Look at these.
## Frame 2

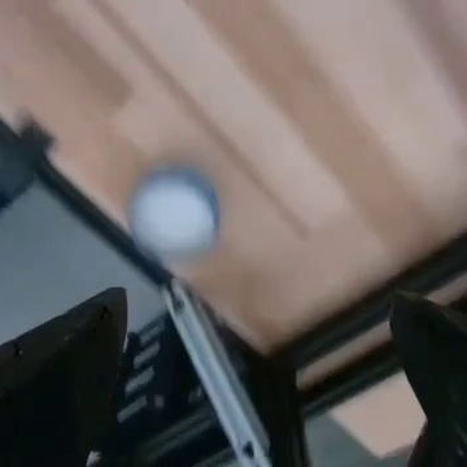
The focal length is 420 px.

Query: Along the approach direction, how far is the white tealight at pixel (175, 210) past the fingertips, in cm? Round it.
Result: I'd say 16 cm.
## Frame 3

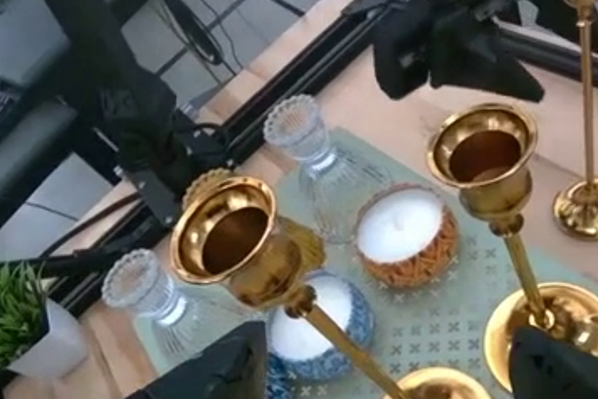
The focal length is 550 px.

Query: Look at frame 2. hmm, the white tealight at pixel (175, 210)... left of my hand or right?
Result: The white tealight at pixel (175, 210)? left.
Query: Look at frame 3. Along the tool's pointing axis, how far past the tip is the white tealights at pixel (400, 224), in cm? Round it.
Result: 22 cm from the fingertips.
